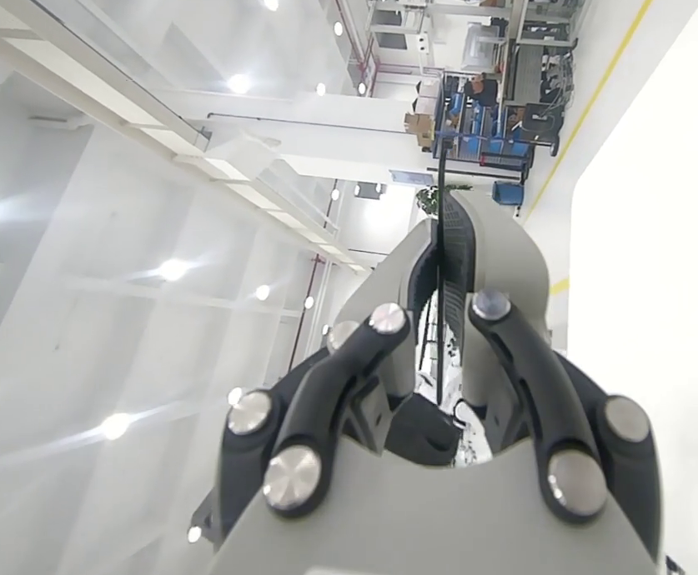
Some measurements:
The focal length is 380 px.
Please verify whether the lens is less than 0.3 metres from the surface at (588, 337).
Nope.

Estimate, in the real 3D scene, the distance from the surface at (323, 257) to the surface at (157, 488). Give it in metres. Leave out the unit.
5.03

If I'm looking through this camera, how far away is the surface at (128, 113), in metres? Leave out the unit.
5.57

